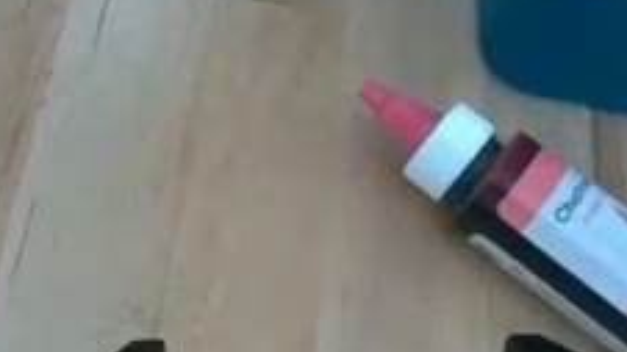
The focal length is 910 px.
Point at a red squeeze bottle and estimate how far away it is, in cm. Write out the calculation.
Pixel: (536, 214)
Edge pixels: (500, 263), (571, 167)
Size in pixels = sqrt((571 - 500)**2 + (263 - 167)**2) = 119 px
Physical size ~ 3.3 cm
Depth = focal length * physical size / size in pixels = 910 * 3.3 / 119 = 25.2 cm
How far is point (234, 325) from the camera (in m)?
0.251
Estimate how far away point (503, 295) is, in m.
0.272
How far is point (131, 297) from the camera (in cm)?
24.9
